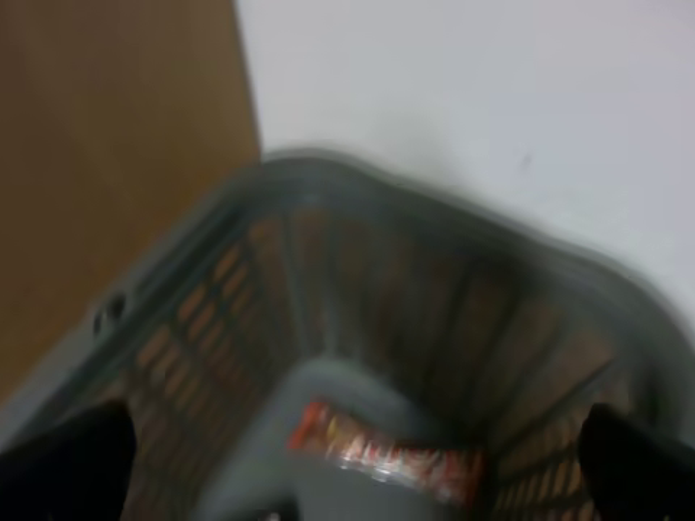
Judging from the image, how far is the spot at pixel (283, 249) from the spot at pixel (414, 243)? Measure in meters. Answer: Estimated: 0.109 meters.
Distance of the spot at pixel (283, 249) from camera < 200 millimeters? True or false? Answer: False
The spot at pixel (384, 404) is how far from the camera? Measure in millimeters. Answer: Estimated at 475 millimeters.
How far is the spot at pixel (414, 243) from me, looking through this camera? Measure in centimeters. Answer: It's about 34.0 centimeters away.
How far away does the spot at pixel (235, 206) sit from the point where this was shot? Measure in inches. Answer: 12.9 inches.
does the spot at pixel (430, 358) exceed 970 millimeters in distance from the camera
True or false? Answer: False
